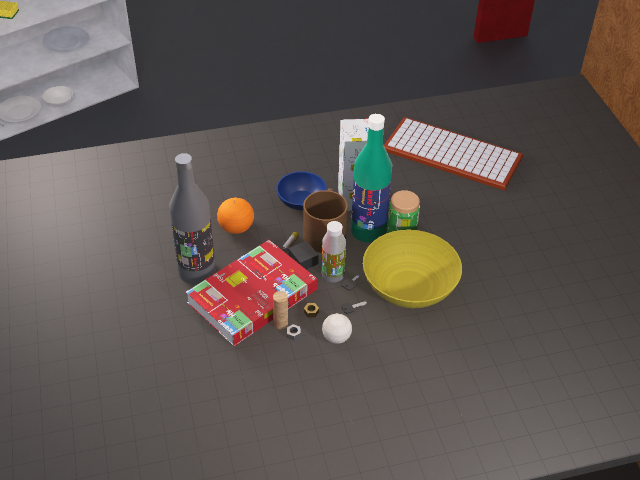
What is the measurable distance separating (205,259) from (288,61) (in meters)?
2.082

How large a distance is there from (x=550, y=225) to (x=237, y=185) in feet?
2.282

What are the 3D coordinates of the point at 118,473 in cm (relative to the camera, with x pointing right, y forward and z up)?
(-34.1, 154.0, -39.5)

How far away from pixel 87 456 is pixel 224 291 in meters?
0.410

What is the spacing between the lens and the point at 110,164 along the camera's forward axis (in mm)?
2096

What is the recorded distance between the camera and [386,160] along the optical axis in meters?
1.798

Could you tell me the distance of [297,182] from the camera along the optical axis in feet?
6.681

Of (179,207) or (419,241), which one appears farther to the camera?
(419,241)

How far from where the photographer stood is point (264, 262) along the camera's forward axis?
1.841m

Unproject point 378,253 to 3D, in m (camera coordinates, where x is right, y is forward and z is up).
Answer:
(0.119, 1.856, -0.027)

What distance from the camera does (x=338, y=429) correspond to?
1.606m

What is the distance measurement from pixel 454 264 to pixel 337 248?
0.241m

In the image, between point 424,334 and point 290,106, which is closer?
point 424,334

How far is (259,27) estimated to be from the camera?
390.7 centimetres

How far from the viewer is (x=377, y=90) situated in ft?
11.812

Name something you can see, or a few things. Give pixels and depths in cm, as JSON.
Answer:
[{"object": "bottle", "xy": [371, 185], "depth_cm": 181.4}, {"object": "jar", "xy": [403, 211], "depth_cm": 185.9}]

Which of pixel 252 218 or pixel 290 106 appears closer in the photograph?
pixel 252 218

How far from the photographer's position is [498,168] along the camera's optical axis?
207.7 centimetres
